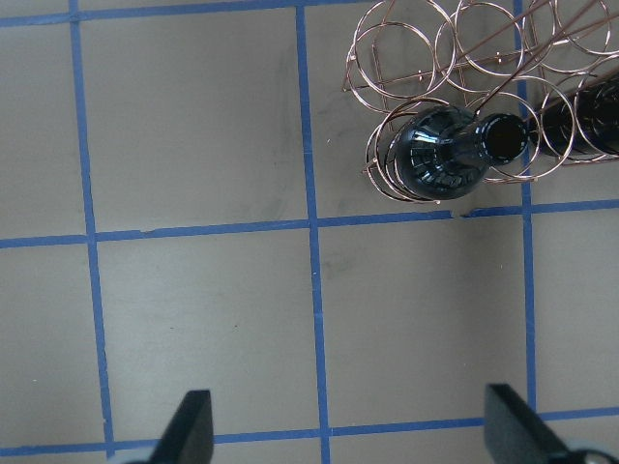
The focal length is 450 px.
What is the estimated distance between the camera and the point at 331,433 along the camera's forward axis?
509mm

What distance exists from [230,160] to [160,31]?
15.6 centimetres

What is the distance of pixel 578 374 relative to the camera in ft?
1.668

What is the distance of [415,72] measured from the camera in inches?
19.09

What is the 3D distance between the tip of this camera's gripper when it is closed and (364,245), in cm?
34.2

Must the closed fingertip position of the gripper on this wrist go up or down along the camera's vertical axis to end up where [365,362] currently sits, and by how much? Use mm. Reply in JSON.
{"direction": "down", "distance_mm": 90}

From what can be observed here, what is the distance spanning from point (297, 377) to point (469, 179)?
0.303 meters

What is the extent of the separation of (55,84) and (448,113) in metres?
0.413

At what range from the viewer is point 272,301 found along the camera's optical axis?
1.635ft

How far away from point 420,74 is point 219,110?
221mm

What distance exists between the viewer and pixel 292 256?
496 mm

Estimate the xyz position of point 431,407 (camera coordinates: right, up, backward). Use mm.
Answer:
(133, -203, -509)

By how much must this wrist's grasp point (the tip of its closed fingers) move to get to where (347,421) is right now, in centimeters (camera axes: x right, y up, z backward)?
(2.6, -16.0, -34.9)

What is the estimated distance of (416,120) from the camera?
33.5 cm

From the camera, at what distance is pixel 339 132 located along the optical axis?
19.20 inches

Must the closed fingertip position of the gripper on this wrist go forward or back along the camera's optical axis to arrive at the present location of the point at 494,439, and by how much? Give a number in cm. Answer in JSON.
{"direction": "back", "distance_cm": 2.3}

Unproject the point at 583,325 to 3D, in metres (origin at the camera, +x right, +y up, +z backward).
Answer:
(0.305, -0.109, -0.505)

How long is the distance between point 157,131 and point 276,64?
14.8cm

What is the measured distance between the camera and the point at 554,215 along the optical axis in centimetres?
49.7

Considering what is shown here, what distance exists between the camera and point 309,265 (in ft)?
1.629

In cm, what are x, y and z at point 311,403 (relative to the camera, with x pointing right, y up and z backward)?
(-0.3, -19.8, -50.7)

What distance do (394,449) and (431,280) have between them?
7.87 inches
